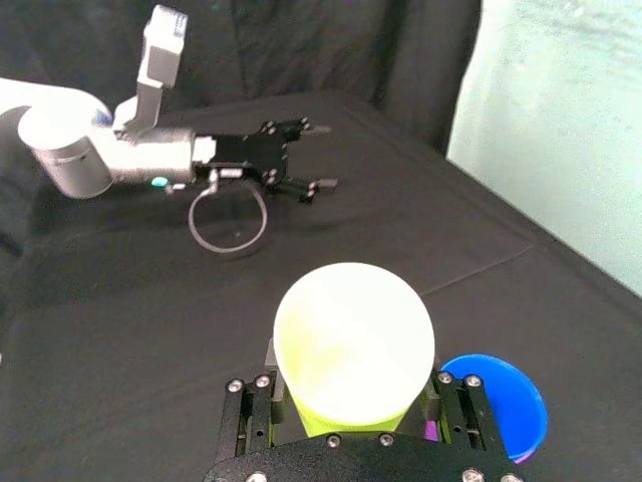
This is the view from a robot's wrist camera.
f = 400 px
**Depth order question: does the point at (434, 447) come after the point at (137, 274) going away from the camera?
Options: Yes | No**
No

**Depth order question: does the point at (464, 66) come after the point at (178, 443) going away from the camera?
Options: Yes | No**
Yes

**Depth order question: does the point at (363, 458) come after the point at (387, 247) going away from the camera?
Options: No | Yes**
No

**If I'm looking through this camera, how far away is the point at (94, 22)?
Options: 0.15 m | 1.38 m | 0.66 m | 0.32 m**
0.66 m

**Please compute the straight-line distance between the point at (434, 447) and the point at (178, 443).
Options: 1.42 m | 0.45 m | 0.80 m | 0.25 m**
0.25 m

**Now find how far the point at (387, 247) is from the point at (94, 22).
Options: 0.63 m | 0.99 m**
0.63 m

